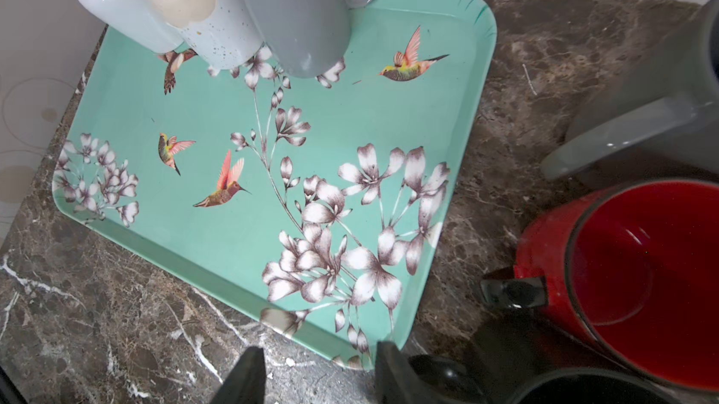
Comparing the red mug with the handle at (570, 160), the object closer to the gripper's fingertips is the handle.
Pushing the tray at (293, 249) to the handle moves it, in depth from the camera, closer
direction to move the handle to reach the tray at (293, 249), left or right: left
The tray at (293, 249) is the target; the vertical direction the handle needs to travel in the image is down.
